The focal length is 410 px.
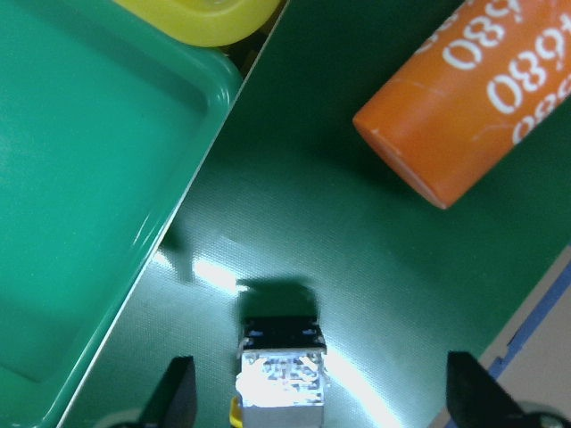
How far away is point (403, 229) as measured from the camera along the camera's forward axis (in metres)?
0.17

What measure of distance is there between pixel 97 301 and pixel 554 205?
24.4 cm

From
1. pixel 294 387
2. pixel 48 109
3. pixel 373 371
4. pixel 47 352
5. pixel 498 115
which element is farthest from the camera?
pixel 47 352

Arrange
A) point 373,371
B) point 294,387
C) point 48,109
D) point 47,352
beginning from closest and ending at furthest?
point 294,387 < point 373,371 < point 48,109 < point 47,352

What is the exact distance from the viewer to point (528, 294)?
0.18m

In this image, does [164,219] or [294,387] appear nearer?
[294,387]

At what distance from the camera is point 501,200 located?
171 mm

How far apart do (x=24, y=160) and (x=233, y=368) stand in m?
0.16

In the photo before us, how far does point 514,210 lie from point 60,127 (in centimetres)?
22.7

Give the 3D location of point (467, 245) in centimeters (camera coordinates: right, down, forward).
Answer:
(7.6, 1.3, 17.5)

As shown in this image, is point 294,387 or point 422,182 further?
point 294,387

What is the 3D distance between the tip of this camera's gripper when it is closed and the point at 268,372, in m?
0.02

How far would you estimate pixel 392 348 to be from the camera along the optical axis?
18.5cm

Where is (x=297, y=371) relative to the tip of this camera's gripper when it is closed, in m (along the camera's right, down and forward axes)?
(-0.008, 0.004, 0.003)

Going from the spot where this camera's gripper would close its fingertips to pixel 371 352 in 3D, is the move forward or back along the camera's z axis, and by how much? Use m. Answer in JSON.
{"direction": "forward", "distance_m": 0.025}

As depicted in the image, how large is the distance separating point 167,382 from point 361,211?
0.10 meters

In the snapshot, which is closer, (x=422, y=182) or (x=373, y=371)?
(x=422, y=182)

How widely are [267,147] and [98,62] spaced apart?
0.386ft

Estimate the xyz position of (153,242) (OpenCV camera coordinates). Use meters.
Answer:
(-0.075, 0.016, 0.230)

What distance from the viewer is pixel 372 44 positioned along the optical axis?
0.16 m

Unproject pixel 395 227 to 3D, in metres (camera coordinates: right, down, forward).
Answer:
(0.045, 0.006, 0.173)

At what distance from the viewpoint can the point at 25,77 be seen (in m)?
0.22

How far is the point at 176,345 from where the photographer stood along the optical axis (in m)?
0.18

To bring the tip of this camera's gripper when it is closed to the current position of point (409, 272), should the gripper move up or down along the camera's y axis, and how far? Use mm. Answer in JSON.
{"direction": "up", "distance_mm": 33}

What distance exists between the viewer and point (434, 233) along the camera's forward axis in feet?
0.57

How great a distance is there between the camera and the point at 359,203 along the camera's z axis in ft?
0.56

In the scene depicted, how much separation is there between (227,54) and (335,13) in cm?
7.4
